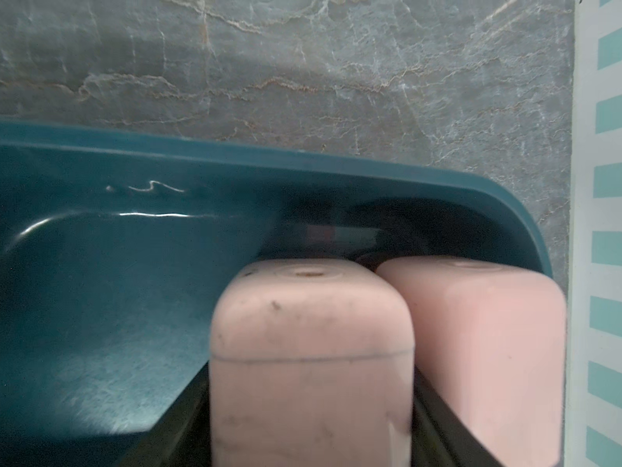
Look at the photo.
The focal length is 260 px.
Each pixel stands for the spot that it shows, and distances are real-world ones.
spatial distance the spot at pixel (95, 308) to the spot at pixel (447, 144): 9 inches
the spot at pixel (229, 211) depth estimate: 5 inches
the spot at pixel (447, 144) z distance from camera: 7 inches
the spot at pixel (158, 262) camera distance: 5 inches
